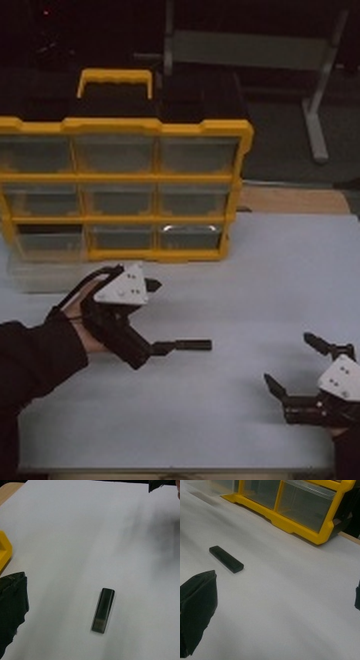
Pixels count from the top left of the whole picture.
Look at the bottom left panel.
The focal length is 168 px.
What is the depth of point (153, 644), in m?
0.197
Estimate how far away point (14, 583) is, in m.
0.078
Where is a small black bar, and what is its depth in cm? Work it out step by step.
Position in the image: (103, 610)
Edges: (97, 632), (108, 588)
Apparent span = √((108 − 97)² + (632 − 588)²) = 45 px
Actual span ≈ 6.0 cm
Depth = focal length × actual span ÷ apparent span = 168 × 6.0 ÷ 45 = 22.4 cm
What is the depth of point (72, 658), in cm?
19.2
